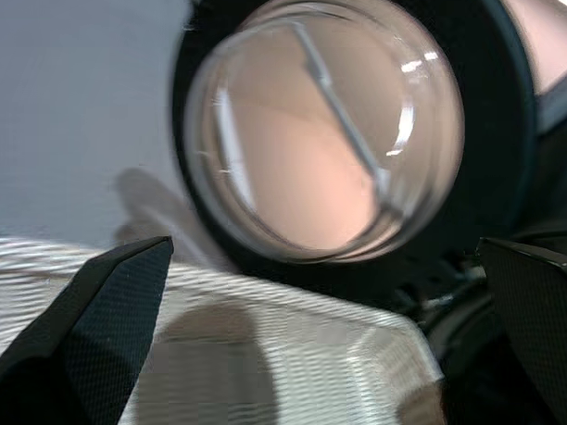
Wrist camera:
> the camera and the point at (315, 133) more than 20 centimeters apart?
Yes
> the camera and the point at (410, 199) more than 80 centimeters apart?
No
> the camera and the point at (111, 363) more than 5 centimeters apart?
Yes
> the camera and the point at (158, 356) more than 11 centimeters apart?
Yes
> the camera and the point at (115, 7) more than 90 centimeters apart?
Yes
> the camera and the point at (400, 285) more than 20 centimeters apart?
Yes
